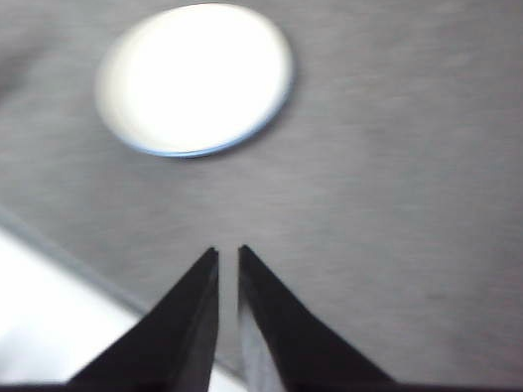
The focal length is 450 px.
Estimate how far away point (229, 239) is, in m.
0.420
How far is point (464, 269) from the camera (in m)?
0.368
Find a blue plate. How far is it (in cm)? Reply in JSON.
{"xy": [243, 137], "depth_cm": 46.2}
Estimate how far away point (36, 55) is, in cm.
61.1
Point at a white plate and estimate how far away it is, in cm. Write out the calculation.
Pixel: (194, 77)
Endpoints: (96, 80), (292, 80)
Apparent size = 292 − 96 = 196 px
Real size ≈ 24.6 cm
Distance = focal length × real size / apparent size = 450 × 24.6 / 196 = 56.5 cm
